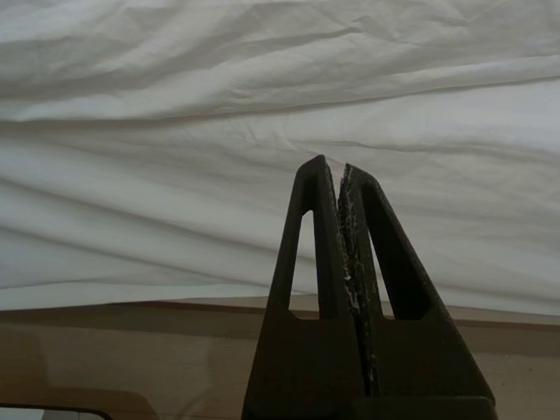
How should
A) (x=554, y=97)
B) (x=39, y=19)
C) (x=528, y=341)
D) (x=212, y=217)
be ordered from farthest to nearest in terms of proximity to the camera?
(x=528, y=341)
(x=212, y=217)
(x=554, y=97)
(x=39, y=19)

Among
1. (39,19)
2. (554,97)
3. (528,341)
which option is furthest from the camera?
(528,341)

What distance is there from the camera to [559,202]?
357 mm

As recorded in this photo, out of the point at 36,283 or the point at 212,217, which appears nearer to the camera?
the point at 212,217

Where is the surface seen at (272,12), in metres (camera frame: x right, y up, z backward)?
(-0.005, 0.124, -0.287)

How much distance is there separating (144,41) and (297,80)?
0.101 metres

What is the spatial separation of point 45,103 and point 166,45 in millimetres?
97

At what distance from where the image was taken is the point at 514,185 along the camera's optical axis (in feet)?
1.155

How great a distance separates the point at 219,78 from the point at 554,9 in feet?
0.748

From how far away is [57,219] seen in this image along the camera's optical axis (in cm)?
43.5

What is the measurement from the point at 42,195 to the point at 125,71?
16.8 centimetres

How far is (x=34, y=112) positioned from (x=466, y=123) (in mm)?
305

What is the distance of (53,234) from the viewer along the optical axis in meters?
0.446

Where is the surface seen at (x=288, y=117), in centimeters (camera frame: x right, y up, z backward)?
(0.6, 6.8, -33.5)

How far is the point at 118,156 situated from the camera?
37.0 cm

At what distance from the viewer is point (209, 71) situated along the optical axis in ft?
1.045

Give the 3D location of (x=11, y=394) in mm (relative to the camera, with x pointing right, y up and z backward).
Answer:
(-437, -302, -781)

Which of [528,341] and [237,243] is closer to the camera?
[237,243]

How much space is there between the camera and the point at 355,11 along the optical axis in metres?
0.287

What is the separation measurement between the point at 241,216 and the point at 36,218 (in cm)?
19.4

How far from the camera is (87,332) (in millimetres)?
839

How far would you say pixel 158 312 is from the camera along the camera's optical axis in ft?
2.824
